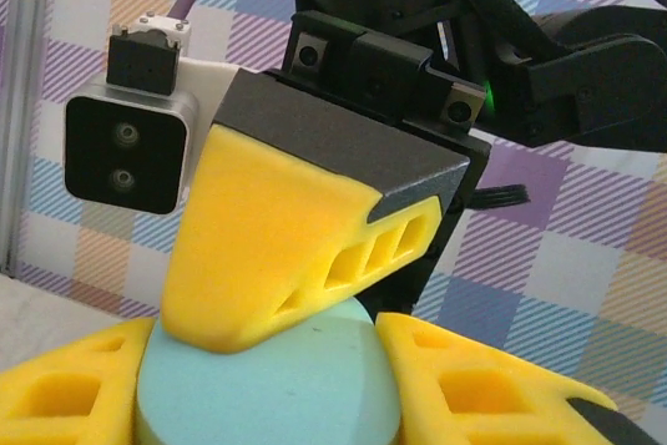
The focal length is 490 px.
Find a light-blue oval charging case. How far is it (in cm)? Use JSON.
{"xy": [259, 411], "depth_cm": 6.2}
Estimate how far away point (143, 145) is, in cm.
16.3
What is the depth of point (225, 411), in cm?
6.2
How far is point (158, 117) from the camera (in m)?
0.159
